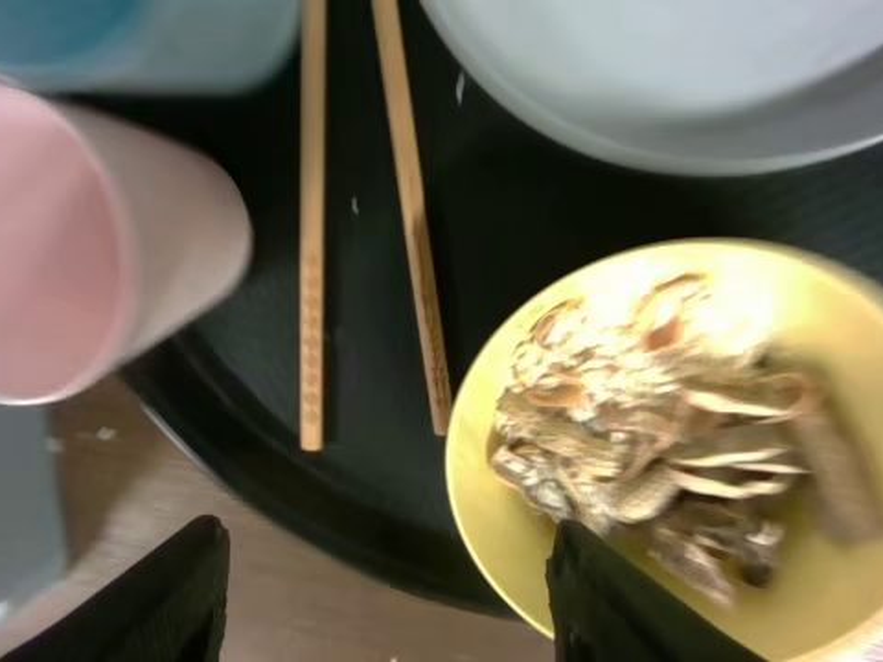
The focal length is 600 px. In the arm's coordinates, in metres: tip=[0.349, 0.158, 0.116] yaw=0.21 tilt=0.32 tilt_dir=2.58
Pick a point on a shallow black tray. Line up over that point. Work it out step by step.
Shallow black tray: at (534, 210)
Spot straight below the gripper: (453, 389)
Gap right in the image ≈ 0.020 m
Gap up in the image ≈ 0.052 m
Image right, in the arm's axes = (cos(yaw), sin(yaw)) = (cos(0.21), sin(0.21)) = (0.978, 0.208)
Image up, in the arm's axes = (-sin(yaw), cos(yaw)) = (-0.208, 0.978)
Move = gap right * image right + gap up * image up = 0.020 * (0.978, 0.208) + 0.052 * (-0.208, 0.978) = (0.009, 0.055) m
Goal = tip + move = (0.349, 0.158) + (0.009, 0.055) = (0.358, 0.213) m
Distance to move = sqrt(0.009^2 + 0.055^2) = 0.056 m
Lined up already (within 0.02 m)? 0.056 >= 0.02, so no
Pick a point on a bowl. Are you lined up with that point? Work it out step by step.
Bowl: at (845, 328)
Spot straight below the gripper: (453, 389)
Gap right in the image ≈ 0.096 m
Gap up in the image ≈ 0.025 m
Image right, in the arm's axes = (cos(yaw), sin(yaw)) = (cos(0.21), sin(0.21)) = (0.978, 0.208)
Image up, in the arm's axes = (-sin(yaw), cos(yaw)) = (-0.208, 0.978)
Move = gap right * image right + gap up * image up = 0.096 * (0.978, 0.208) + 0.025 * (-0.208, 0.978) = (0.089, 0.044) m
Goal = tip + move = (0.349, 0.158) + (0.089, 0.044) = (0.438, 0.202) m
Distance to move = sqrt(0.089^2 + 0.044^2) = 0.099 m
Lined up (within 0.02 m)? 0.099 >= 0.02, so no
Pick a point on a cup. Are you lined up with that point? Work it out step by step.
Cup: at (48, 230)
Spot straight below the gripper: (453, 389)
Gap right in the image ≈ -0.113 m
Gap up in the image ≈ 0.047 m
Image right, in the arm's axes = (cos(yaw), sin(yaw)) = (cos(0.21), sin(0.21)) = (0.978, 0.208)
Image up, in the arm's axes = (-sin(yaw), cos(yaw)) = (-0.208, 0.978)
Move = gap right * image right + gap up * image up = -0.113 * (0.978, 0.208) + 0.047 * (-0.208, 0.978) = (-0.120, 0.022) m
Goal = tip + move = (0.349, 0.158) + (-0.120, 0.022) = (0.229, 0.180) m
Distance to move = sqrt((-0.120)^2 + 0.022^2) = 0.122 m
Lined up (within 0.02 m)? 0.122 >= 0.02, so no
